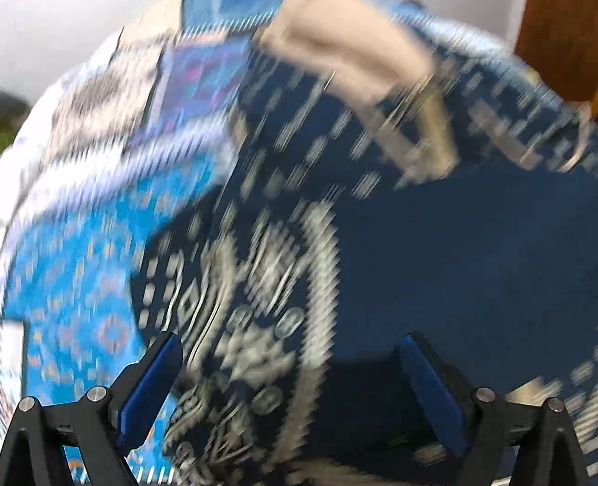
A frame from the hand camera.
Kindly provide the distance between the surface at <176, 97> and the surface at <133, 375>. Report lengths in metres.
0.348
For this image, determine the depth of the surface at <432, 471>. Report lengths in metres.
0.092
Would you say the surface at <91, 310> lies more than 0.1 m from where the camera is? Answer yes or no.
Yes
